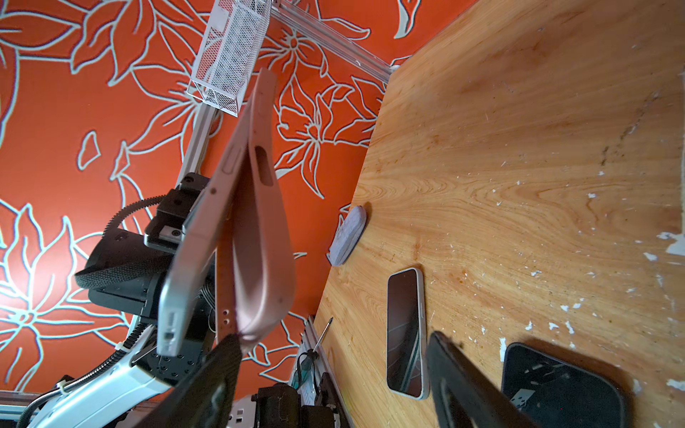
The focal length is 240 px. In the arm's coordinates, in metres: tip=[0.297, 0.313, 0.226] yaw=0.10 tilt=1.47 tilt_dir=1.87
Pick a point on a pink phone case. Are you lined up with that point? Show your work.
Pink phone case: pixel (260, 229)
Spot straight below the gripper: (332, 344)
Error right in the picture ≈ 0.026 m, after correcting for the viewing angle (in raw pixels, the point is left of the landing spot)
Error up in the picture ≈ 0.018 m
Picture right, in the arm's axes = (cos(yaw), sin(yaw)) = (cos(0.10), sin(0.10)) = (0.995, 0.100)
Picture up, in the arm's axes = (-sin(yaw), cos(yaw)) = (-0.100, 0.995)
Move = error right * picture right + error up * picture up = 0.026 * (0.995, 0.100) + 0.018 * (-0.100, 0.995) = (0.024, 0.021) m
New position = tip + move = (0.297, 0.313) + (0.024, 0.021) = (0.321, 0.334) m
Length of the move = sqrt(0.024^2 + 0.021^2) = 0.032 m
Lined up (within 0.02 m)? 0.032 >= 0.02, so no
